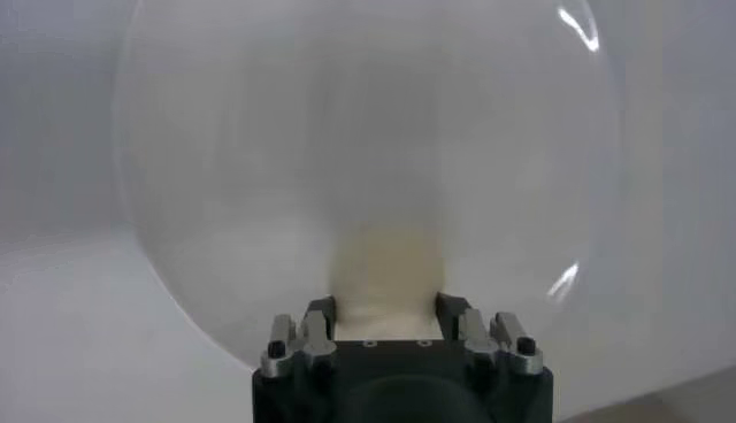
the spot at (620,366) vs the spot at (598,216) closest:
The spot at (598,216)
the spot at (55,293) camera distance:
21 centimeters
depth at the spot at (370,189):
24 centimeters
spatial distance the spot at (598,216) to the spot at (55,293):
36 centimeters
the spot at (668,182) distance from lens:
31 centimeters
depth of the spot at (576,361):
31 centimeters
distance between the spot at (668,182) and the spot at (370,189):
26 centimeters
